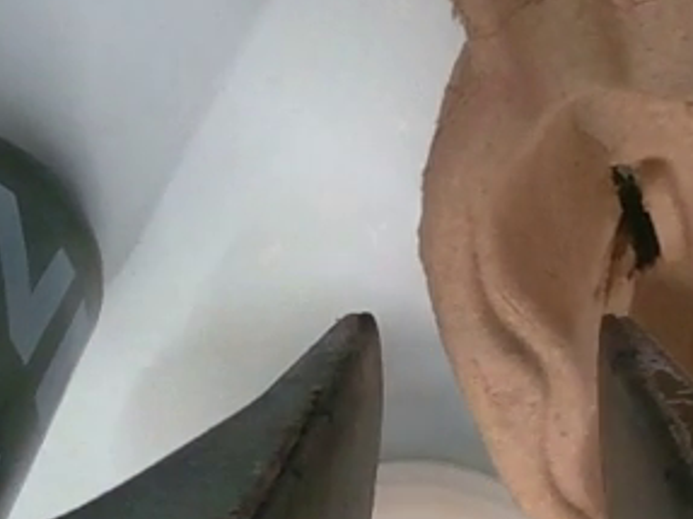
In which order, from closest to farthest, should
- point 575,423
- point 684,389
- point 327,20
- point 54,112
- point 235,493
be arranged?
point 235,493 < point 684,389 < point 575,423 < point 327,20 < point 54,112

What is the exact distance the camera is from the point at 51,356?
0.671 ft

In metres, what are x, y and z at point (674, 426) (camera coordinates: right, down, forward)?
(0.032, 0.016, 0.098)

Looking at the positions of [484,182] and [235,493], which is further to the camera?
[484,182]

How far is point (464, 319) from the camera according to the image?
0.484ft

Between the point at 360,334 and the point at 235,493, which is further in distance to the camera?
the point at 360,334

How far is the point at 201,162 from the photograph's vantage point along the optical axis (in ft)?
0.76

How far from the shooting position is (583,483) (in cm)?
16.1

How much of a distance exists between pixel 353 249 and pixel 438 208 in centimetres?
9.5

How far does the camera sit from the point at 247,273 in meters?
0.24

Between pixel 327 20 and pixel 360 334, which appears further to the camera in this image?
pixel 327 20

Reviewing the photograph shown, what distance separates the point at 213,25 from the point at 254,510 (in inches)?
5.83

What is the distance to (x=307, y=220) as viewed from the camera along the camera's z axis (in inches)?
9.20

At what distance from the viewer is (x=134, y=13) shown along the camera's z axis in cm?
21.6

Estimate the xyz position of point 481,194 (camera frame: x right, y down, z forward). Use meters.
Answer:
(0.018, -0.009, 0.139)

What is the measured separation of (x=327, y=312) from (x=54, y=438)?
82mm

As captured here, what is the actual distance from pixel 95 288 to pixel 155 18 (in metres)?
0.06

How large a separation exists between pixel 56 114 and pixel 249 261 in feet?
0.17

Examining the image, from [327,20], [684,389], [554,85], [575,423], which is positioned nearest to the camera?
[684,389]

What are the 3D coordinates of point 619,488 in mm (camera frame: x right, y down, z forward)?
(32, 27, 120)

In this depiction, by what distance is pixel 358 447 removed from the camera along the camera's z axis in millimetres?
125

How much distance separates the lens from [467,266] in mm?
144

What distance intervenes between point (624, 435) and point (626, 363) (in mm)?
11
